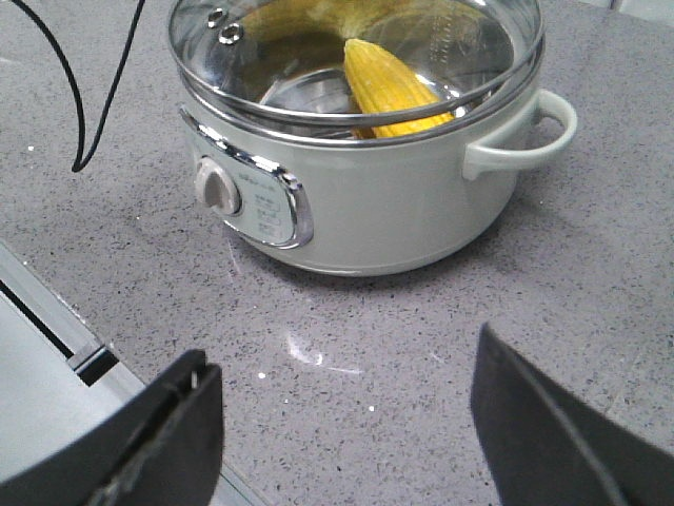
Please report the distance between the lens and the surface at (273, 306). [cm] 36.8 cm.
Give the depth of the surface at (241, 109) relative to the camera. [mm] 286 mm.
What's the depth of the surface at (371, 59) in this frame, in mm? 407 mm.
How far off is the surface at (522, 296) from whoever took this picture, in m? 0.363 m.
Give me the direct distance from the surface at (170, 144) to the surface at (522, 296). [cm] 34.0 cm.
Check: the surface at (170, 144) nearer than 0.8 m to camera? Yes.
